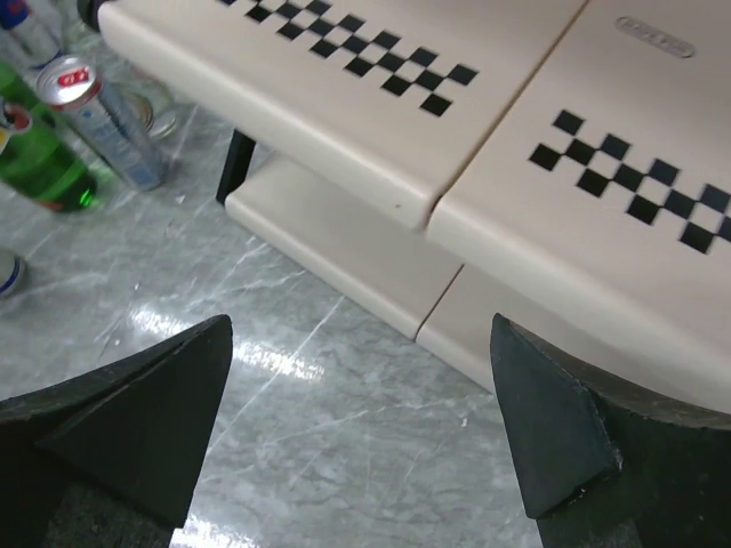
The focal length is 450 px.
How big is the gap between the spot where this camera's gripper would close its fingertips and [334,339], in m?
0.271

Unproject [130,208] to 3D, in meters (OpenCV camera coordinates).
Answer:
(-0.261, -0.068, 0.479)

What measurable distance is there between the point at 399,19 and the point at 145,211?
0.351m

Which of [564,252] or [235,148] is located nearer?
[564,252]

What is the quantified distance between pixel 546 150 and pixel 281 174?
303mm

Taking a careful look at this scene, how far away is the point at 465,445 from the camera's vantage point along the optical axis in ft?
1.232

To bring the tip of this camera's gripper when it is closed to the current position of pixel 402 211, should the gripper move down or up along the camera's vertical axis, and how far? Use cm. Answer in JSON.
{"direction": "up", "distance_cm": 4.7}

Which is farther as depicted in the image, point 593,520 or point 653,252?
point 653,252

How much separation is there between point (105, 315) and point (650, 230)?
1.493 ft

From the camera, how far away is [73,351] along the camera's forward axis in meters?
0.422

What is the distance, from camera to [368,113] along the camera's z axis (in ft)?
0.732

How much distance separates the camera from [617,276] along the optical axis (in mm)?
187

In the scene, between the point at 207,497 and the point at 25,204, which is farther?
the point at 25,204

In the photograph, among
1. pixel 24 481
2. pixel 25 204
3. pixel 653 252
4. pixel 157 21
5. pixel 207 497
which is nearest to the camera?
pixel 24 481

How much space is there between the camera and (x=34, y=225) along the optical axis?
0.476 meters

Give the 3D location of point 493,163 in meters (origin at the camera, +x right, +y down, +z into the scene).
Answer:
(0.056, -0.050, 0.208)

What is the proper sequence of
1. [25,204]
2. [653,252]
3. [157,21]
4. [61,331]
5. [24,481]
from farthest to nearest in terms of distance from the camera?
[25,204], [61,331], [157,21], [653,252], [24,481]

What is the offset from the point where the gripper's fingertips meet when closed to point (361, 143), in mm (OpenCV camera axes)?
(-1, -80, 66)

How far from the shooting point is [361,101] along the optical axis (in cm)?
22.7

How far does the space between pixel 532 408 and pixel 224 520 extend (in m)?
0.345

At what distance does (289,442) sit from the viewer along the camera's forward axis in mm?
383

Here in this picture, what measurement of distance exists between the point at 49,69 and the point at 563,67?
41.0 centimetres

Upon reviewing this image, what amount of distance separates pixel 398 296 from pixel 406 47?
214mm

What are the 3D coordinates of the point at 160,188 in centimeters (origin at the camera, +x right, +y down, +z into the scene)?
(-23.2, -9.0, 48.6)

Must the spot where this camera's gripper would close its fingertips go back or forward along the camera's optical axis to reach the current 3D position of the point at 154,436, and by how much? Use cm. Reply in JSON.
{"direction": "back", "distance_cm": 5.0}

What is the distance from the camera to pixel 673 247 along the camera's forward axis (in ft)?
0.626

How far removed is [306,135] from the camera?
221mm
